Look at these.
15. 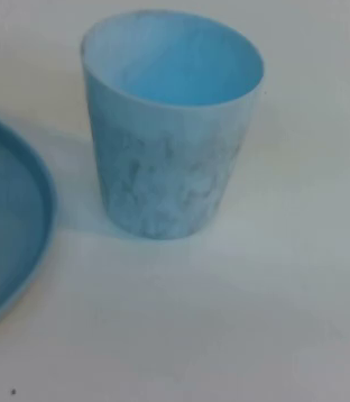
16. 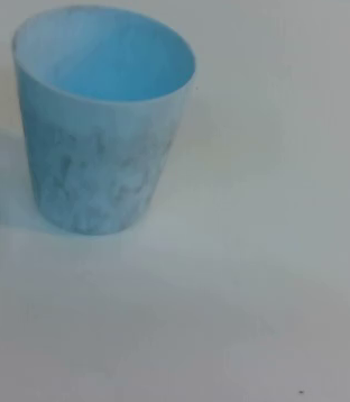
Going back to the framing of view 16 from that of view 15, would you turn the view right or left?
right
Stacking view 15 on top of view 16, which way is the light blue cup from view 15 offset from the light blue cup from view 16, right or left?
right
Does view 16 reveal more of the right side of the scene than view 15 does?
yes
